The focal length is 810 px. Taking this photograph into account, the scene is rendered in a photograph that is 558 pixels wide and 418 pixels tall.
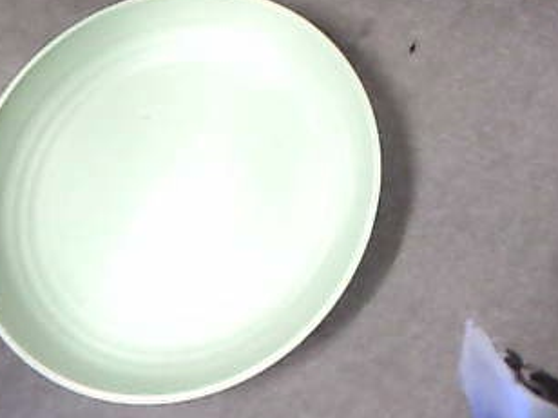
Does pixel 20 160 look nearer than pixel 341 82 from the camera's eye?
No

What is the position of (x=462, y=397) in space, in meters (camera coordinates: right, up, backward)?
(0.027, -0.028, -0.127)

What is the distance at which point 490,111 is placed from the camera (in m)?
0.37

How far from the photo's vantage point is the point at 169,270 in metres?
0.37

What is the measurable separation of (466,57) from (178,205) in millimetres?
147

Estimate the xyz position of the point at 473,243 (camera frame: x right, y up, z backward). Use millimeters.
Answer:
(81, -14, -354)

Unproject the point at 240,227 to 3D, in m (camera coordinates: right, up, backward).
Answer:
(-0.017, -0.008, -0.367)

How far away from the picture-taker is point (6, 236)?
385 millimetres

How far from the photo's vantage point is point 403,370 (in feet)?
1.12

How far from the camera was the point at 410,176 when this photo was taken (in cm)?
36.8

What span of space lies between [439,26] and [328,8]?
5.3cm

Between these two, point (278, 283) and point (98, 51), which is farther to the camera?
point (98, 51)

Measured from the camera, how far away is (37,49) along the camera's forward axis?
434 mm

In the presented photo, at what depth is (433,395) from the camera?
0.34 m

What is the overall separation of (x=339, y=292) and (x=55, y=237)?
14.3 cm

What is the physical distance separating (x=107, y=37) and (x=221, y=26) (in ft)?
0.19

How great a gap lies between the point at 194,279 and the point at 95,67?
4.75 inches

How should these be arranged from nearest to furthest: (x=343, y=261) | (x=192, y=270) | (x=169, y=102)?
(x=343, y=261), (x=192, y=270), (x=169, y=102)

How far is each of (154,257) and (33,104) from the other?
104 mm

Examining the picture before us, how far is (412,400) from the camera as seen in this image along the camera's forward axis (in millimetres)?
337

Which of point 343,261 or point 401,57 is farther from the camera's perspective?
point 401,57

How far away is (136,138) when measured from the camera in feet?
1.28

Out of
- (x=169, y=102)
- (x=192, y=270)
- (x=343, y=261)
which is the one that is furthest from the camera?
(x=169, y=102)
